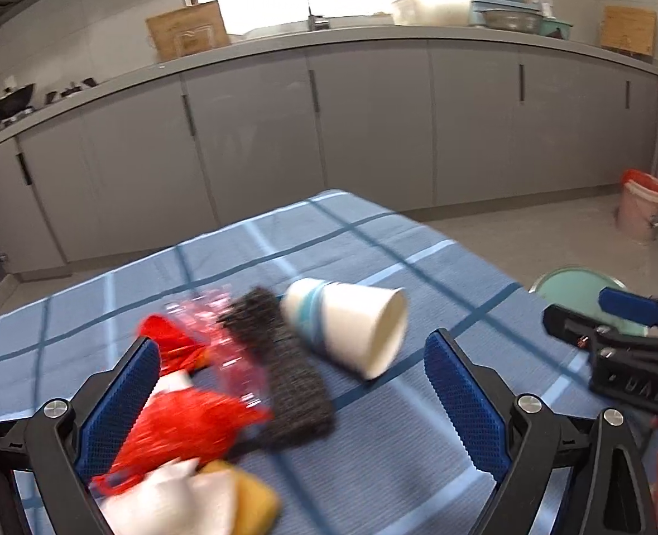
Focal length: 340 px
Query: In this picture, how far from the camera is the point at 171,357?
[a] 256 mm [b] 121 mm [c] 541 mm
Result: [a]
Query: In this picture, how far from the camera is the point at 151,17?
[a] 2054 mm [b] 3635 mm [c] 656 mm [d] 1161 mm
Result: [d]
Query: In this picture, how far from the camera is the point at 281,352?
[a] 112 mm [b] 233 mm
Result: [b]
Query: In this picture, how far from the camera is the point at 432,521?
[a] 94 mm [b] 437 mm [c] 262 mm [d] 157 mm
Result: [d]
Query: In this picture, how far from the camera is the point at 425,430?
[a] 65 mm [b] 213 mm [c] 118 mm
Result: [b]
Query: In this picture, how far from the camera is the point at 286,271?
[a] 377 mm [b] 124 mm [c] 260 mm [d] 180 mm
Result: [a]
